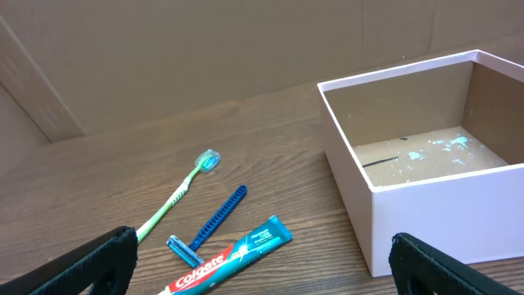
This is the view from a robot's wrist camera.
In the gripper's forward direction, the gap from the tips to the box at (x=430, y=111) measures 25.8cm.
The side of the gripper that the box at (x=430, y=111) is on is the right.
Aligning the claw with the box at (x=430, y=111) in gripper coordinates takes 21.7cm to the right and 3.6cm down.
